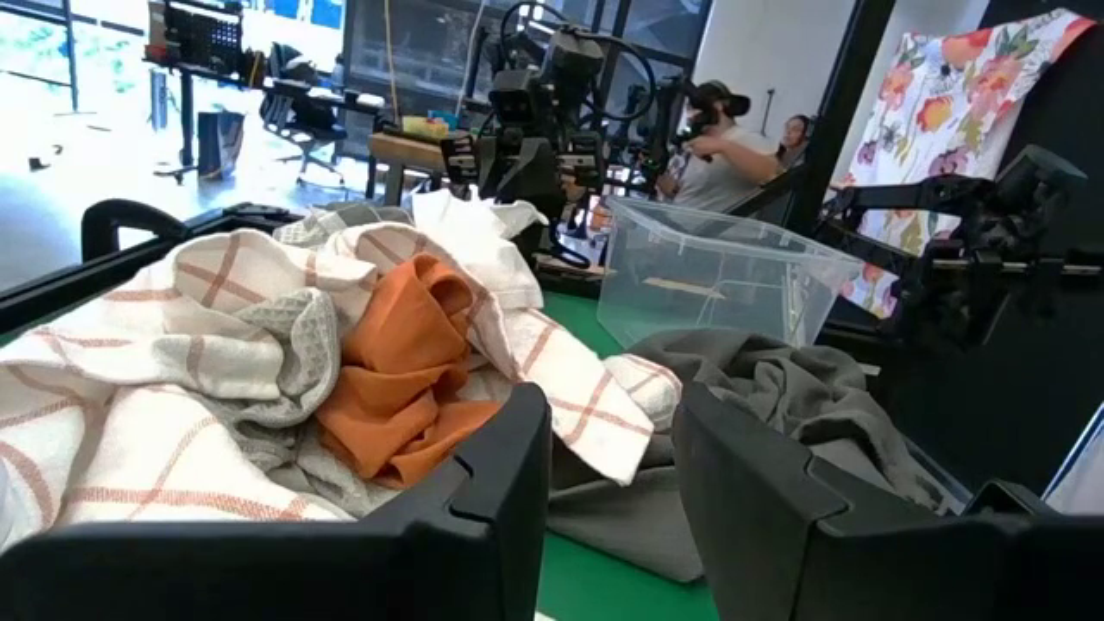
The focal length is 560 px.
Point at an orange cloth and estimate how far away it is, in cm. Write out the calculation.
Pixel: (397, 421)
Opposite edges: (332, 451), (467, 316)
Size in the image = sqrt((467 - 332)**2 + (451 - 316)**2) = 191 px
Physical size ~ 11.6 cm
Distance from the camera = focal length * physical size / size in the image = 560 * 11.6 / 191 = 34.0 cm
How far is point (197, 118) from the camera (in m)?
3.46
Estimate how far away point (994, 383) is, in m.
2.58
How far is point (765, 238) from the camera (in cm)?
80.3
